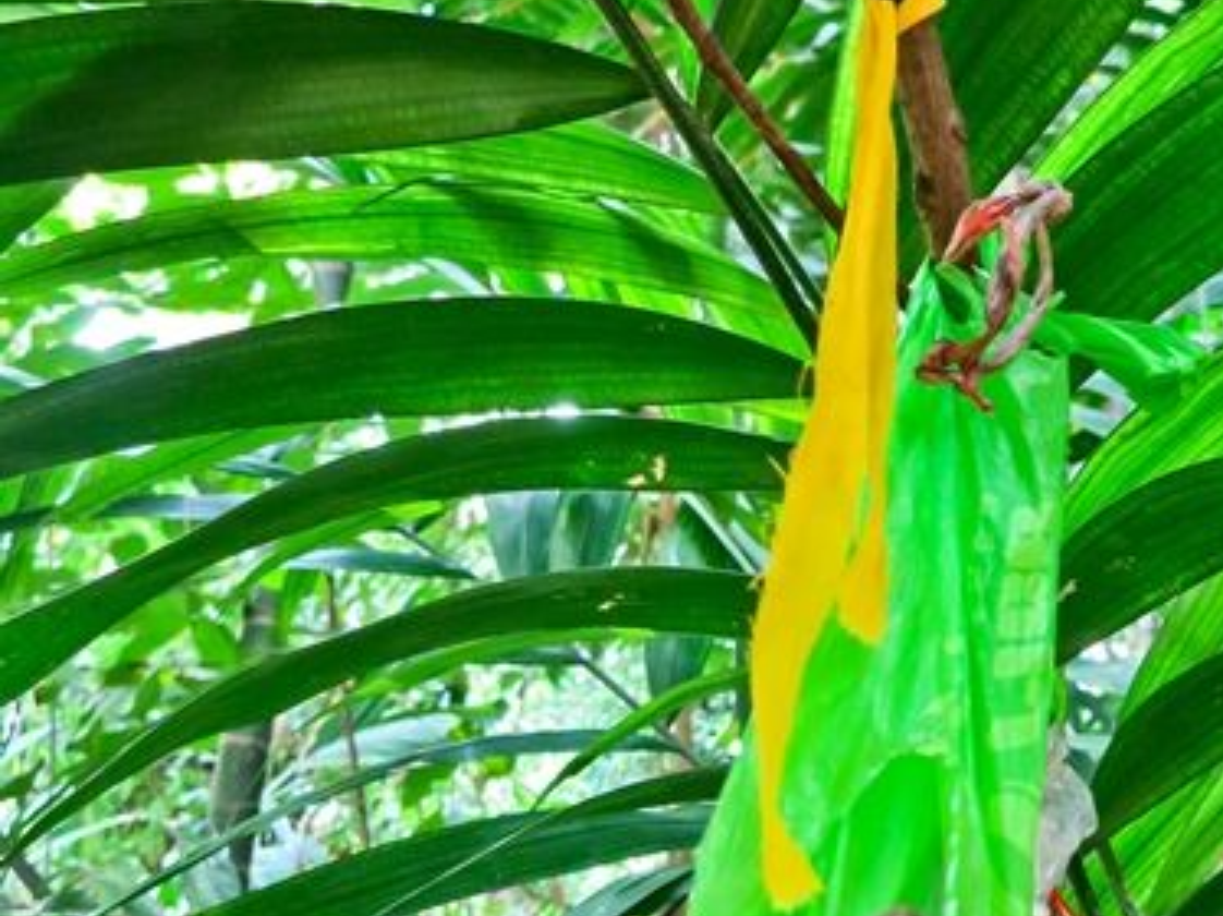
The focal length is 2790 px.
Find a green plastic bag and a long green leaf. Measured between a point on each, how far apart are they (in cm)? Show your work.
Green plastic bag: pixel (907, 796), depth ≈ 86.3 cm
Long green leaf: pixel (433, 636), depth ≈ 112.9 cm
Difference across the image ≈ 19.2 cm
Depth difference = 112.9 - 86.3 = 26.6 cm
Total distance = √(difference across the image² + depth difference²) = √(19.2² + 26.6²) = 32.8 cm
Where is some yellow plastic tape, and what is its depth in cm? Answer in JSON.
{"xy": [835, 446], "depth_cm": 79.2}
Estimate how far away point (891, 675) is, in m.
0.869
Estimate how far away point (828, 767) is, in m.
0.861
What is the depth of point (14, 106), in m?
0.922
